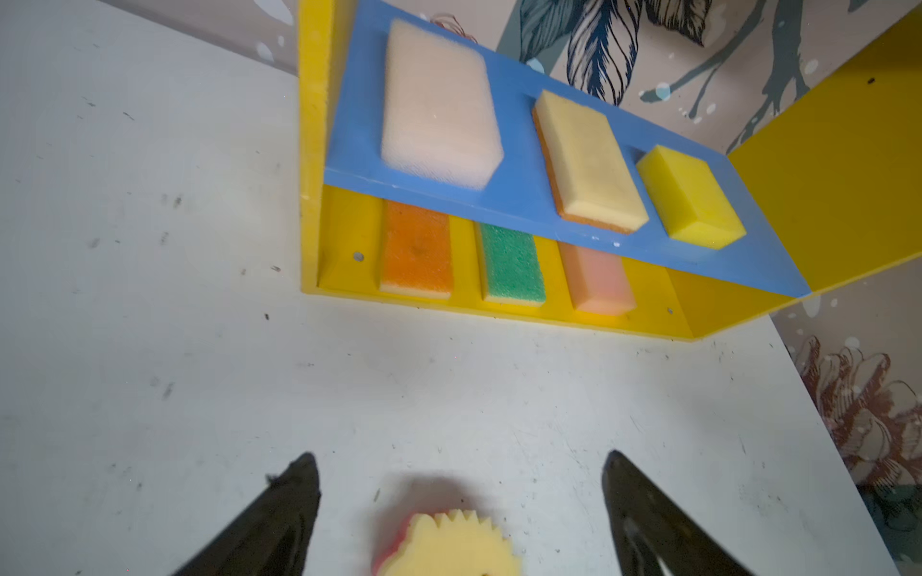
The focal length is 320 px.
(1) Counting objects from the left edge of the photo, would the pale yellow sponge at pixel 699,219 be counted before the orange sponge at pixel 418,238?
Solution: No.
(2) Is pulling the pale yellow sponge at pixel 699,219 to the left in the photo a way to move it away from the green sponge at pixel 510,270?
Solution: No.
